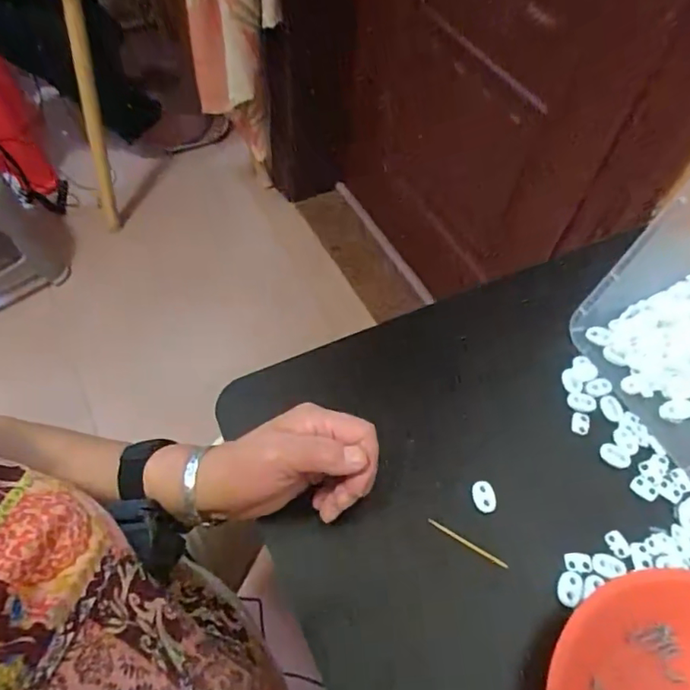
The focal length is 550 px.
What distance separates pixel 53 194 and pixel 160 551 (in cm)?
147.6

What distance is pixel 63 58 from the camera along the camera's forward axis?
4.282 ft

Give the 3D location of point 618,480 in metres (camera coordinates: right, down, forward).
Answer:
(0.211, 0.104, 0.422)

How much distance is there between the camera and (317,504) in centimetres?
38.0

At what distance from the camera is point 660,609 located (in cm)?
35.7

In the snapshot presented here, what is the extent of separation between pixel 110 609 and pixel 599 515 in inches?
13.14

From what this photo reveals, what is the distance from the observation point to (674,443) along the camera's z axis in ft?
1.430

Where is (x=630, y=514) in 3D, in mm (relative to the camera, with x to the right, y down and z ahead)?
(212, 126, 407)

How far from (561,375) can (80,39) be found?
1372mm

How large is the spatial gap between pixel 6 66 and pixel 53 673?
1.607 meters

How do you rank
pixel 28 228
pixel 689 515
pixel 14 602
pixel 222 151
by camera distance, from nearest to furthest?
pixel 14 602, pixel 689 515, pixel 28 228, pixel 222 151

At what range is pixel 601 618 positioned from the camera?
353 mm

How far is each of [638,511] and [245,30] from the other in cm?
107.5

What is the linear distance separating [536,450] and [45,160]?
5.174ft

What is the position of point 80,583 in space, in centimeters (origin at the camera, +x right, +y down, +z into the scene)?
(-12.6, 11.3, 26.1)

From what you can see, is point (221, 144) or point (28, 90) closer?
point (28, 90)

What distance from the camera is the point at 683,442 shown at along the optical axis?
437mm

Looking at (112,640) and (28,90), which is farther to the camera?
(28,90)

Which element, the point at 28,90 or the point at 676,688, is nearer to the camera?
the point at 676,688

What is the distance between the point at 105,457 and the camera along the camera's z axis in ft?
1.277

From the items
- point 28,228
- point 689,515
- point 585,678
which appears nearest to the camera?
point 585,678

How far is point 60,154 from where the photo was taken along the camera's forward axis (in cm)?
149.6

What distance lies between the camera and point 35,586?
0.812 feet
